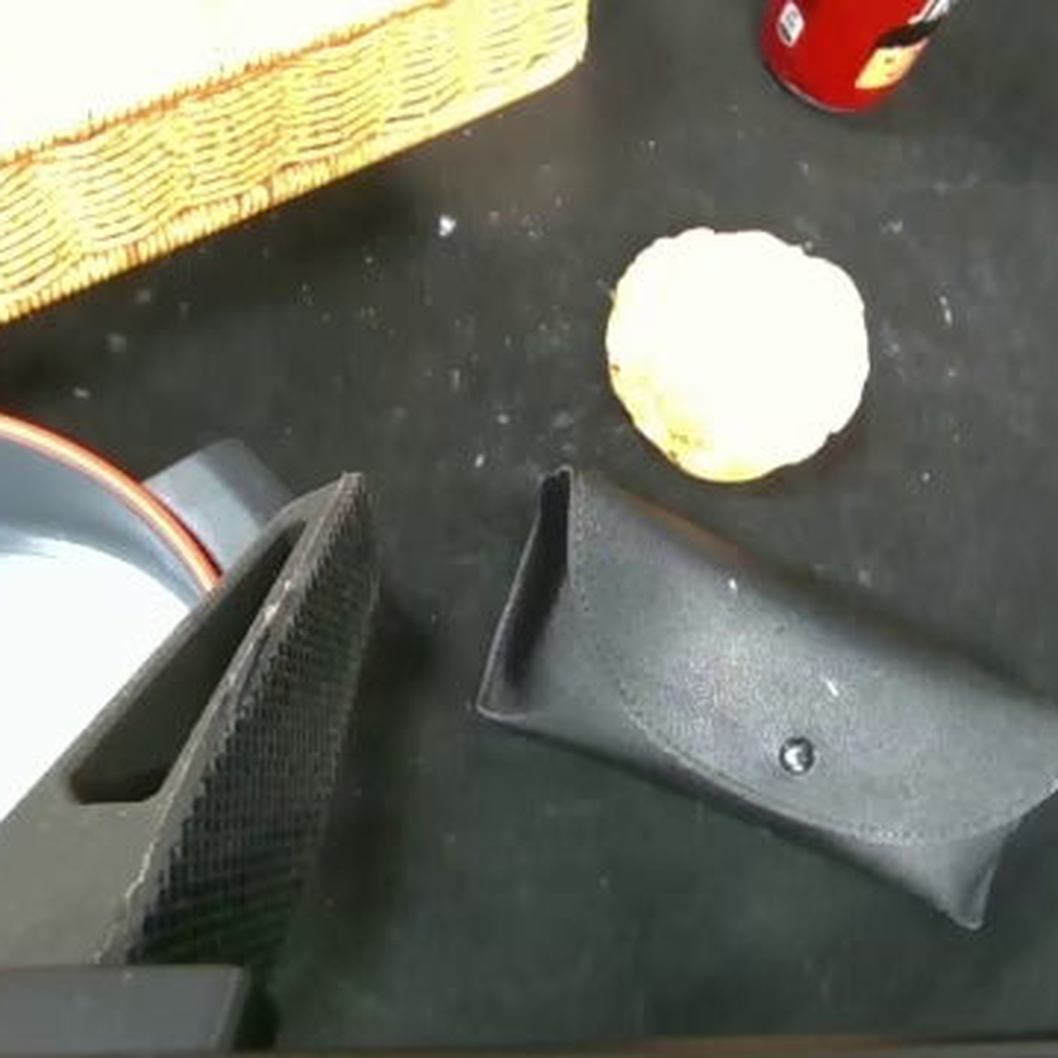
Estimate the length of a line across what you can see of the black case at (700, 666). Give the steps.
Actual size ~ 15.8 cm
Opposite edges: (513, 584), (1027, 810)
Apparent size = sqrt((1027 - 513)**2 + (810 - 584)**2) = 561 px
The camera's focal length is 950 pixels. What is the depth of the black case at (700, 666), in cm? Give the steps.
Distance from the camera = focal length * actual size / apparent size = 950 * 15.8 / 561 = 26.8 cm
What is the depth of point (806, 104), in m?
0.351
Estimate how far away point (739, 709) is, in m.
0.249
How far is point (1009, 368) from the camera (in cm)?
34.3
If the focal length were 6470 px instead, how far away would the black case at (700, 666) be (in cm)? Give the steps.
Distance from the camera = focal length * actual size / apparent size = 6470 * 15.8 / 561 = 182.2 cm
